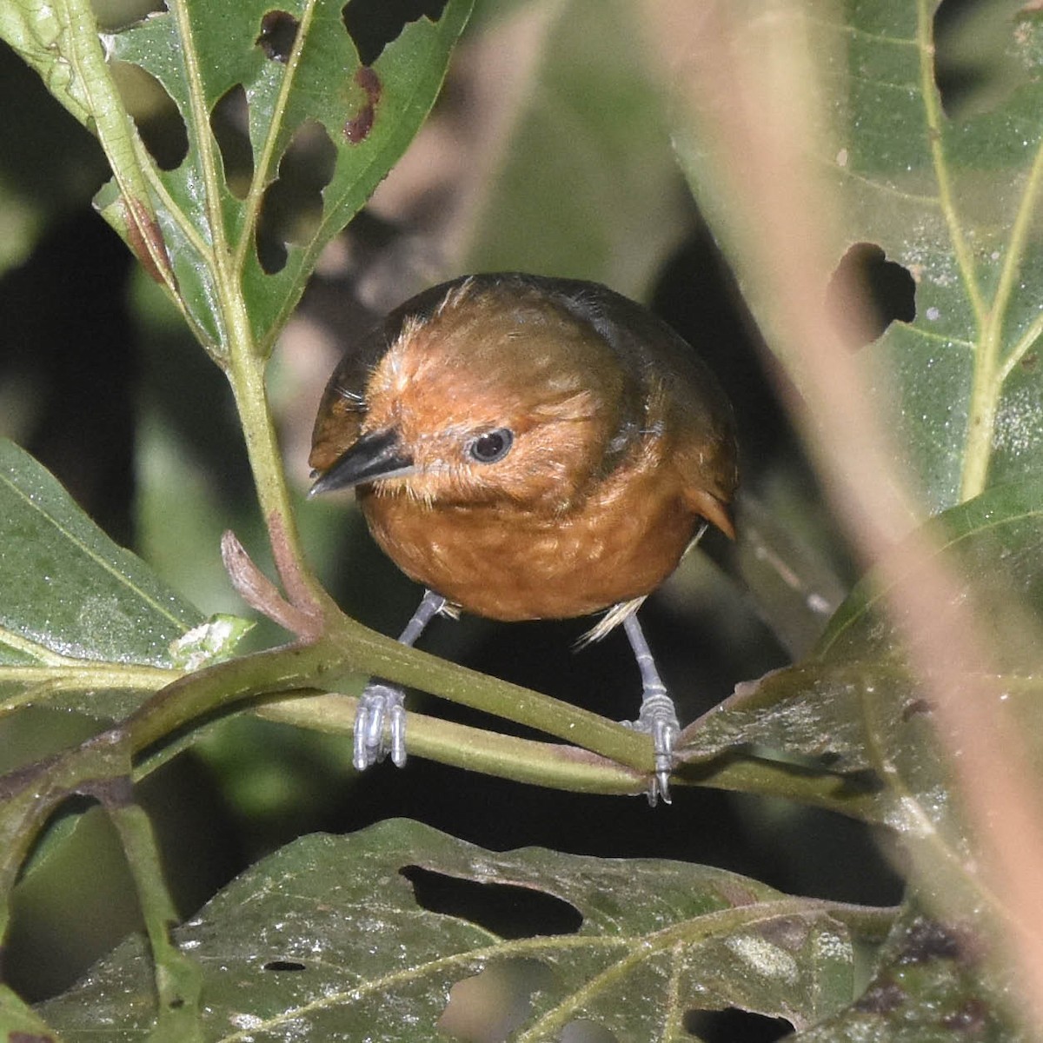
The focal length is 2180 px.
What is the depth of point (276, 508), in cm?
18.9
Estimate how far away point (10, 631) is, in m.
0.208
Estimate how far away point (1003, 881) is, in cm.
18.2
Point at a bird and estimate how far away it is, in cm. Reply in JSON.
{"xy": [526, 464], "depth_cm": 26.1}
